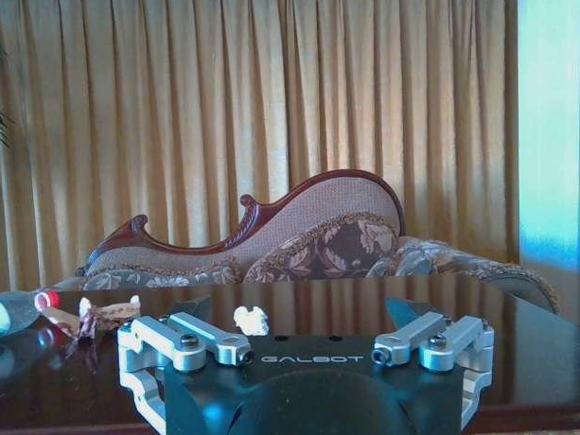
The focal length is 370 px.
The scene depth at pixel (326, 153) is 2.49 metres.
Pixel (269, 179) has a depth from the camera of 2.43 metres.
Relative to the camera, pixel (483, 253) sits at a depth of 2.54 metres.
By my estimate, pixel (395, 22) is 2.44 metres from the camera.
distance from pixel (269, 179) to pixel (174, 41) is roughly 1.07 metres
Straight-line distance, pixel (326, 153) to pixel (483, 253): 1.27 metres.
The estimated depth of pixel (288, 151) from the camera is 2.38 metres.
